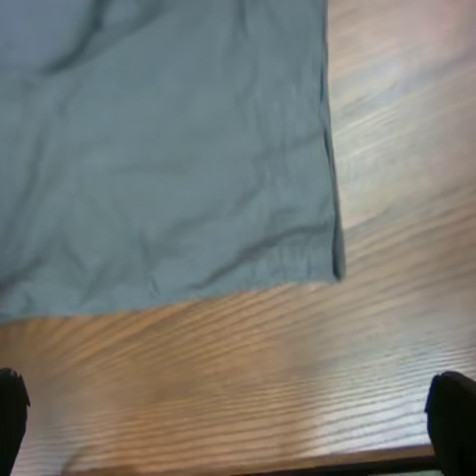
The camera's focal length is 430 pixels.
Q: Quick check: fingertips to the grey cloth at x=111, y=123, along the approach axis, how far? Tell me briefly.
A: Approximately 0.355 m.
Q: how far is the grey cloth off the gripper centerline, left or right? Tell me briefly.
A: Looks like 0.115 m left.
